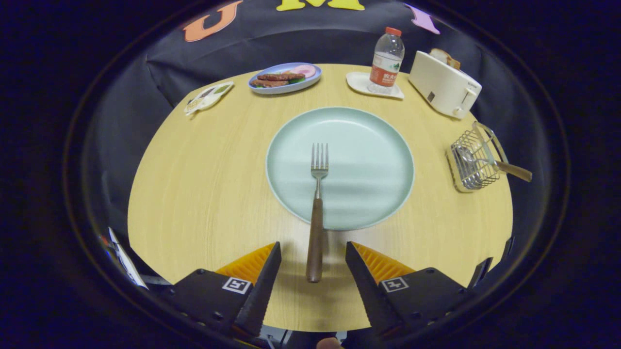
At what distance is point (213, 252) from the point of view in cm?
16.1

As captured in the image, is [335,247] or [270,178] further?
[270,178]

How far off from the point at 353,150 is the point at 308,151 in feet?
0.214

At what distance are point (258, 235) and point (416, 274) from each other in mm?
176

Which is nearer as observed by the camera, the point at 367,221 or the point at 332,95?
the point at 367,221

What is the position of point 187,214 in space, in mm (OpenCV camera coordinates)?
(-212, 71, 187)

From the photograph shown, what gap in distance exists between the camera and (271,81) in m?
0.300

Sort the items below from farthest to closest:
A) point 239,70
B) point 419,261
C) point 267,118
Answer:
1. point 239,70
2. point 267,118
3. point 419,261

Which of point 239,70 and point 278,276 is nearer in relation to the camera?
point 278,276

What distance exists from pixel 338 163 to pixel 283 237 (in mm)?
133

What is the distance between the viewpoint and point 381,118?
21.8cm

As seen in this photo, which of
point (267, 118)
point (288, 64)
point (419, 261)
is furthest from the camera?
point (288, 64)

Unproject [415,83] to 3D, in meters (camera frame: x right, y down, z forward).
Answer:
(0.300, -0.325, 0.304)

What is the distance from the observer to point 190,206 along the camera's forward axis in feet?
0.633

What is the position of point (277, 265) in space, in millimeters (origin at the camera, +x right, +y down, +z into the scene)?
(-34, 93, 119)

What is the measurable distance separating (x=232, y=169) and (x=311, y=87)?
28.1 cm

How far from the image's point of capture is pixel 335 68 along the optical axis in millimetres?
379

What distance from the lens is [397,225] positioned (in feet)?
0.571

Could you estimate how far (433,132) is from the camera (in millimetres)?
245

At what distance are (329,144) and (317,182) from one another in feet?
0.243

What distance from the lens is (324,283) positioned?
14.3cm

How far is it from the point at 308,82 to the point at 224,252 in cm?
39.6

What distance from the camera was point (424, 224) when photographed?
0.170 m
